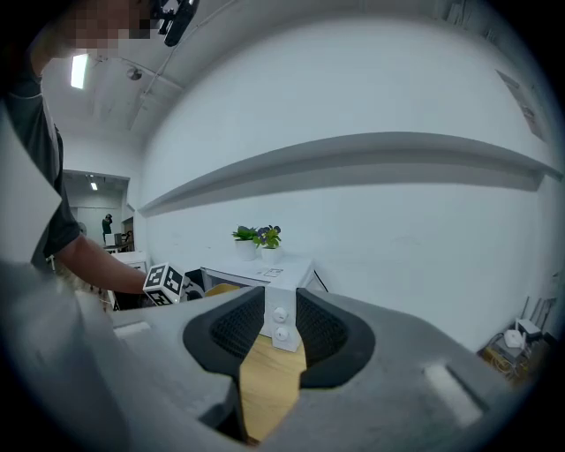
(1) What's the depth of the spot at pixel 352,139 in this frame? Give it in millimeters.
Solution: 432mm
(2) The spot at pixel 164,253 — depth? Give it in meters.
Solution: 1.429m
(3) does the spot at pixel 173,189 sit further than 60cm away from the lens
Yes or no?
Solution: Yes
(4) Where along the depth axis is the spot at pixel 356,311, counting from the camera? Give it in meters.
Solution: 0.065m
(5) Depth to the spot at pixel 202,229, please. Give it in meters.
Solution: 1.002m
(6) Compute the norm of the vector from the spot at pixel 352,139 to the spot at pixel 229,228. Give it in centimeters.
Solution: 85.1cm
